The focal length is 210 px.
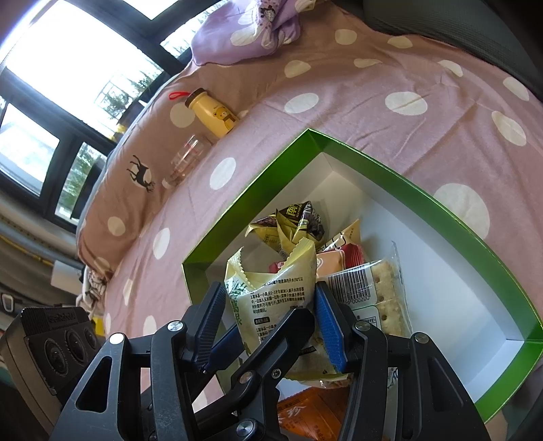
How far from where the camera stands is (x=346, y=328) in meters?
0.07

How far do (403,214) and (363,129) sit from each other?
14.6 cm

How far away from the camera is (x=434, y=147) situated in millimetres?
172

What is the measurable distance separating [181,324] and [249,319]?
41 mm

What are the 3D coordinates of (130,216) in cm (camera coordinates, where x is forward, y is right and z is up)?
(53.7, -42.4, 4.9)

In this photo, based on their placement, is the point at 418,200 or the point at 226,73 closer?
the point at 418,200

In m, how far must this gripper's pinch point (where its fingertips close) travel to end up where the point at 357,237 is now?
0.09

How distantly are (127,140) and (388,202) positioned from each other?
2.080 ft

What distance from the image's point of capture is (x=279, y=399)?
16.1 cm

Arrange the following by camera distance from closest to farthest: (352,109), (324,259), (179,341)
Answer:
1. (179,341)
2. (324,259)
3. (352,109)

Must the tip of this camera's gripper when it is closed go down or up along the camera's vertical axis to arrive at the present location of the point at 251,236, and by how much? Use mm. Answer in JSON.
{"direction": "up", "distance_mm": 33}

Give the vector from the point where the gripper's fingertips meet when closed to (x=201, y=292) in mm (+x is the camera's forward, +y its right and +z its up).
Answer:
(77, -74, -27)

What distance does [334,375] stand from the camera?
3.83 inches

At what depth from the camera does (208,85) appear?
40.0cm

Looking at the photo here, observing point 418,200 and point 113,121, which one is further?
point 113,121

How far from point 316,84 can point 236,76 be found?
7.77 inches

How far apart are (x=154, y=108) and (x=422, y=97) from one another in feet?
1.95

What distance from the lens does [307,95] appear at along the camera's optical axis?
33.2cm

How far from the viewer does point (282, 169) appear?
0.20m

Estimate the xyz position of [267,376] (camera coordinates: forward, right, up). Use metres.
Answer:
(0.072, -0.001, -0.060)

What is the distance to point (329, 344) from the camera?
0.08 meters

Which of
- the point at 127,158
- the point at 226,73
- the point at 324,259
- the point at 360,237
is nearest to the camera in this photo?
the point at 324,259

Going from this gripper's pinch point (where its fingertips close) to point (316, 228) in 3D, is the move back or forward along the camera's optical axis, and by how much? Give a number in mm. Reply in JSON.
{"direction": "forward", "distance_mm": 64}

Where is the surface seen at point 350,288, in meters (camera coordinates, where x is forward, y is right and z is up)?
(0.118, 0.049, -0.034)

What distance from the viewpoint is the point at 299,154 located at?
201mm

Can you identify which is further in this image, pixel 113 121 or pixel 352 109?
pixel 113 121

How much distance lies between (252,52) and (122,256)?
0.72 metres
